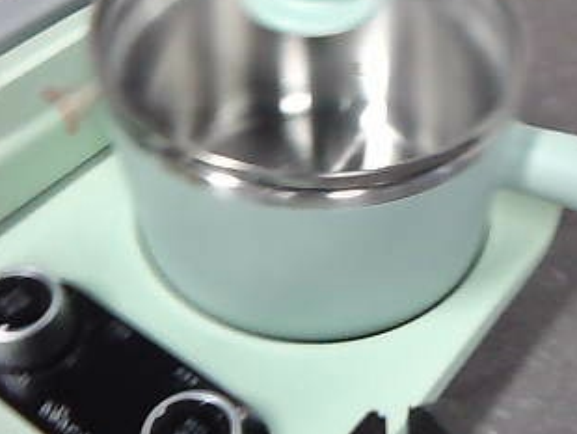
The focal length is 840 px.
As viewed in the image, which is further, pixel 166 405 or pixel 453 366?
pixel 453 366

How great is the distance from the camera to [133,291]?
34.5 centimetres

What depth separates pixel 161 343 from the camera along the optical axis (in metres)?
0.33

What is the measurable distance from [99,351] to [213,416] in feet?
0.20

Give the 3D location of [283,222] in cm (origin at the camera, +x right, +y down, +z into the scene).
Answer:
(-0.1, 0.2, 27.3)

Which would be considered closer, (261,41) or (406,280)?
(406,280)

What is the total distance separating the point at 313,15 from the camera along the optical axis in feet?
0.94

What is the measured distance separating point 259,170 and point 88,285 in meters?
0.12

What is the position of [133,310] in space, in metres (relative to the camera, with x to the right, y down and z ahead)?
(-0.060, 0.037, 0.339)

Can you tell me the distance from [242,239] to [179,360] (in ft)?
0.21

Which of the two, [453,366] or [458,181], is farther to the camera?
[453,366]

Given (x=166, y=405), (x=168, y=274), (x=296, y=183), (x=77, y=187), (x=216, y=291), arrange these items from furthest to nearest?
(x=77, y=187)
(x=168, y=274)
(x=216, y=291)
(x=166, y=405)
(x=296, y=183)

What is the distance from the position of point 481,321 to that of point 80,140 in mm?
189

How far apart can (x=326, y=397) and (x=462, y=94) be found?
0.417 ft

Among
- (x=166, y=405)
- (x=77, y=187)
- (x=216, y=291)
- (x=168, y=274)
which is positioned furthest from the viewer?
(x=77, y=187)

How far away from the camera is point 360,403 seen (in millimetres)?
308

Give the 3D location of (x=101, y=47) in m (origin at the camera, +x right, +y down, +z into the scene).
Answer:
(-0.064, -0.059, 0.304)

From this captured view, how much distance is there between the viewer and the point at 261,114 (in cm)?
35.2

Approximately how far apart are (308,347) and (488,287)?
0.08 meters

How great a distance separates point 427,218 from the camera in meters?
0.28

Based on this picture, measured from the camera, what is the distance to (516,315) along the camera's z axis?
39.6 cm

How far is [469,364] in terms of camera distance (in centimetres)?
38.0

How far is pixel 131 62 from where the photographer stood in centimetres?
32.5
